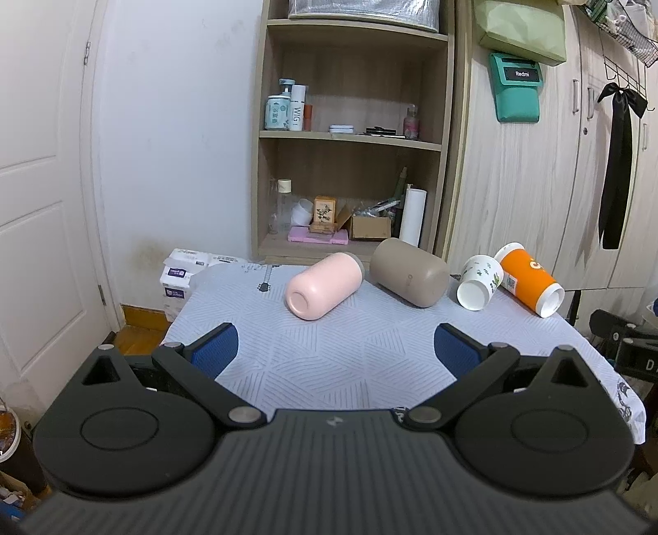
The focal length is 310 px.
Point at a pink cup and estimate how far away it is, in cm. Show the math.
Location: (323, 285)
Edge pixels: (311, 266), (338, 305)
Span in pixels = sqrt((338 - 311)^2 + (305 - 266)^2) = 47 px
True span: about 6.1 cm
Distance from the camera = focal length * true span / span in pixels = 310 * 6.1 / 47 = 40.2 cm
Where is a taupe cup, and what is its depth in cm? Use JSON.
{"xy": [408, 277], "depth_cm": 40.9}
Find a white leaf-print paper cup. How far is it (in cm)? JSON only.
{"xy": [479, 281], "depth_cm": 41.0}
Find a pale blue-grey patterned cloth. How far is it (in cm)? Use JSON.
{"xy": [350, 354], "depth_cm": 32.6}
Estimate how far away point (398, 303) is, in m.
0.436
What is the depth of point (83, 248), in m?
1.002
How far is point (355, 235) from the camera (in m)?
0.898
